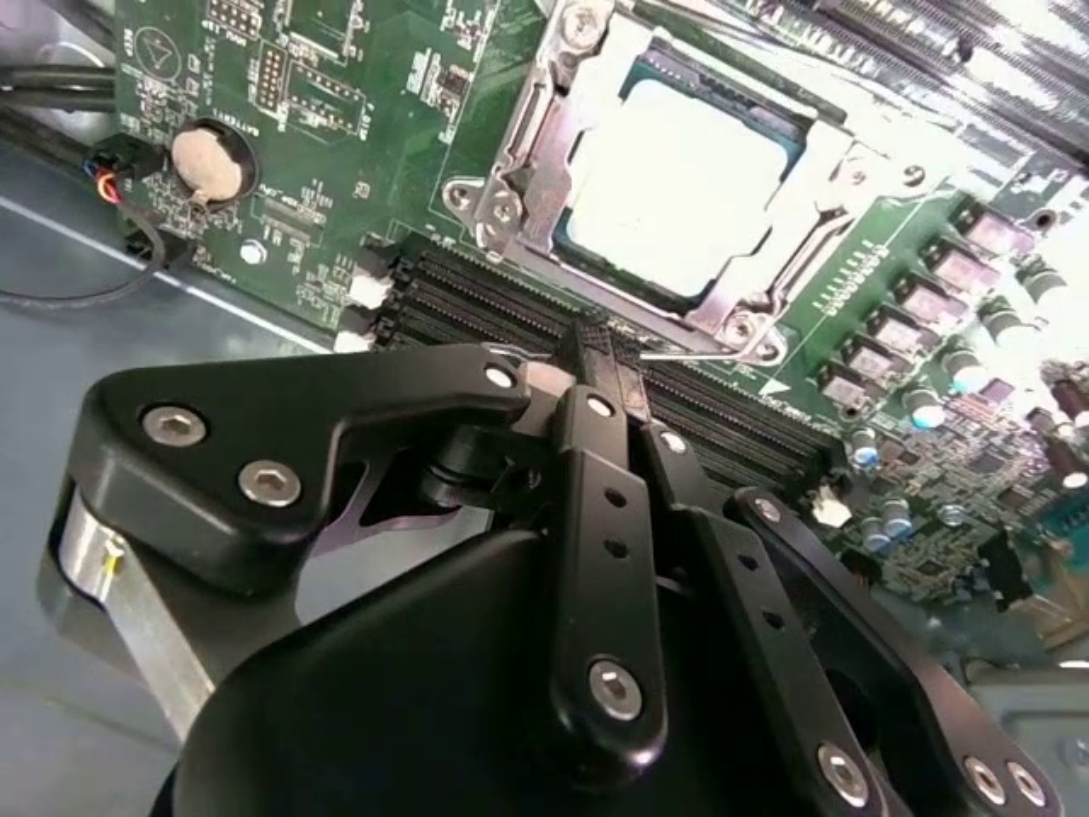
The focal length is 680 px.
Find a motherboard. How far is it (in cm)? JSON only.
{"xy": [814, 203], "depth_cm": 15.5}
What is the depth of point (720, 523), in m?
0.099
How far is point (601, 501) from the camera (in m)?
0.090
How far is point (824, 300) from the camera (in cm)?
17.6
